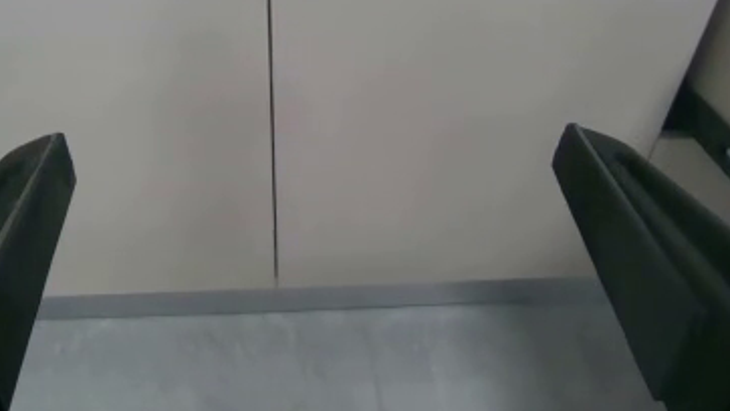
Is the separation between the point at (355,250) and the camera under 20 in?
no
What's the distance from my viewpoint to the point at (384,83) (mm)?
640
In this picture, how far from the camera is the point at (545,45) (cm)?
63.5
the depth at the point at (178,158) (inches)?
26.3
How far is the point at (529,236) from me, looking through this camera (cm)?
81.4
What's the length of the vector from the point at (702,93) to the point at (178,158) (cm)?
52.5
